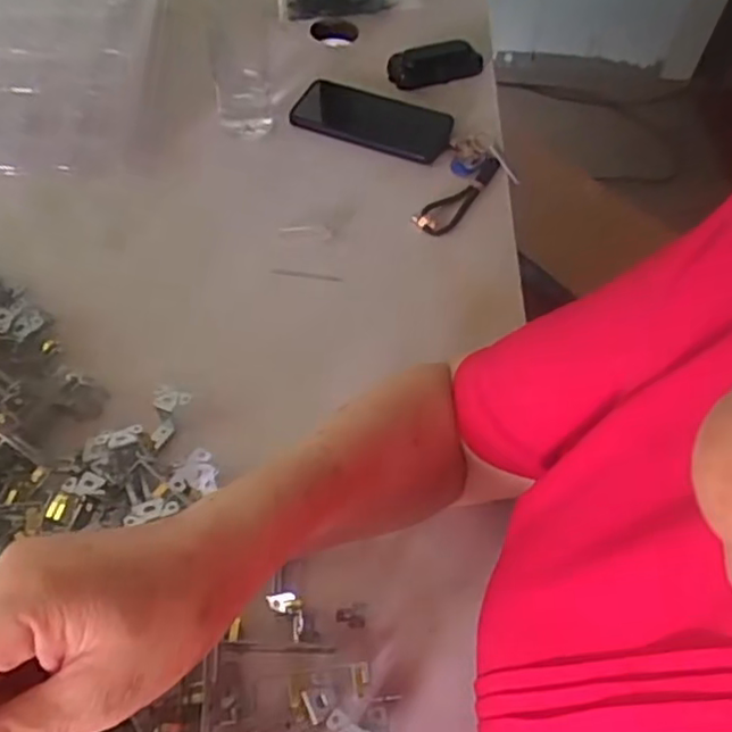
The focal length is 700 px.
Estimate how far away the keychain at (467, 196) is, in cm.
68.9
